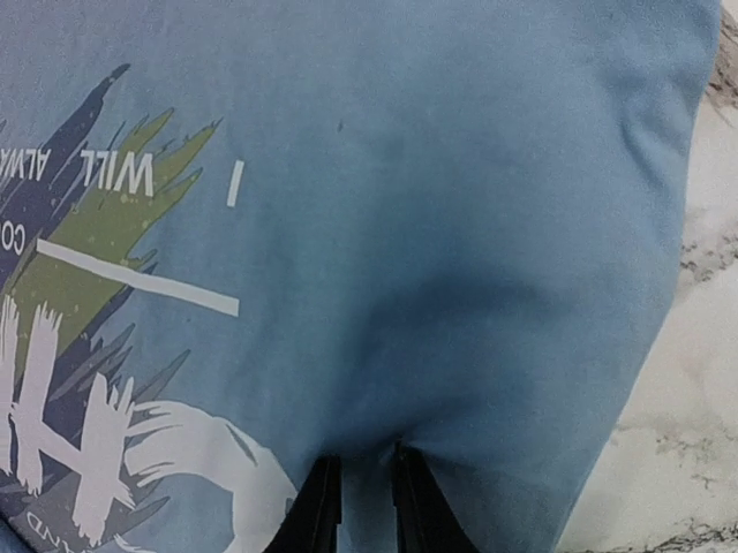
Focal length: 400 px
Of the two, pixel (108, 125) and pixel (58, 522), which is closest to the camera?
A: pixel (58, 522)
B: pixel (108, 125)
Answer: B: pixel (108, 125)
Where along the depth axis is pixel (527, 28), counting from the camera?
A: 13cm
B: 8cm
Answer: B: 8cm
How far would I have to move to get from pixel (159, 25) to pixel (527, 28) in a straight line?
A: 51cm
B: 11cm
C: 5cm
D: 24cm
Answer: B: 11cm
In this picture, how far from the camera is pixel (332, 67)?
A: 6cm
B: 13cm
C: 4cm
D: 9cm
Answer: D: 9cm
Is it pixel (159, 25) or pixel (55, 468) that's farther from the camera?
A: pixel (55, 468)
B: pixel (159, 25)
Answer: A: pixel (55, 468)
